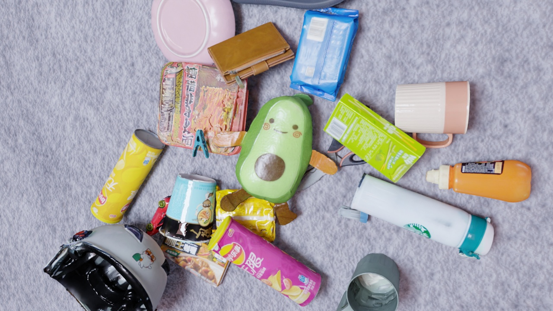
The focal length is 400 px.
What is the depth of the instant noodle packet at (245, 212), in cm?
77.8
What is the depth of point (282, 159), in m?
0.661
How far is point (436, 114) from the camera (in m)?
0.604
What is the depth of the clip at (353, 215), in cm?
73.0
